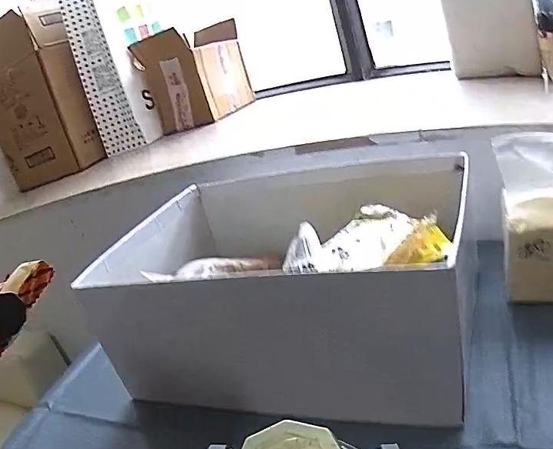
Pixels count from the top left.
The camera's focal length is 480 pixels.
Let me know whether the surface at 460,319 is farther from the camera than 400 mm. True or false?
false
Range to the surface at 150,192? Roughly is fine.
638 mm
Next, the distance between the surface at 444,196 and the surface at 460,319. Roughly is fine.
192 mm
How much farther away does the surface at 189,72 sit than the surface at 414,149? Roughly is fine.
406 mm
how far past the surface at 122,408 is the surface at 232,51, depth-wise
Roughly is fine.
635 mm
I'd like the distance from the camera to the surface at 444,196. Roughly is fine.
410 mm
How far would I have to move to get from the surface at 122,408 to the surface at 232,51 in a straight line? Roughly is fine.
842 mm
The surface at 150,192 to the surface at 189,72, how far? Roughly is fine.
360 mm
